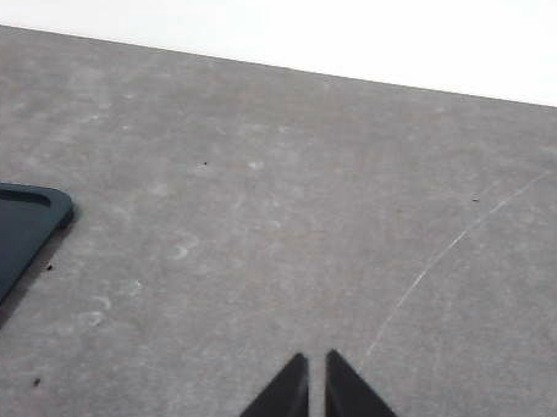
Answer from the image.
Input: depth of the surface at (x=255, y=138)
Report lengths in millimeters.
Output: Approx. 509 mm.
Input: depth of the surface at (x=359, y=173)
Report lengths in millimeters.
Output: Approx. 470 mm.
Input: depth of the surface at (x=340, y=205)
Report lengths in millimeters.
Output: Approx. 421 mm.
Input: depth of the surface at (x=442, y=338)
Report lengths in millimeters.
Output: Approx. 304 mm.
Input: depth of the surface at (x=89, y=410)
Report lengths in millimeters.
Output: Approx. 243 mm.
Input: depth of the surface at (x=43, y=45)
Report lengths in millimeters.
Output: Approx. 660 mm.
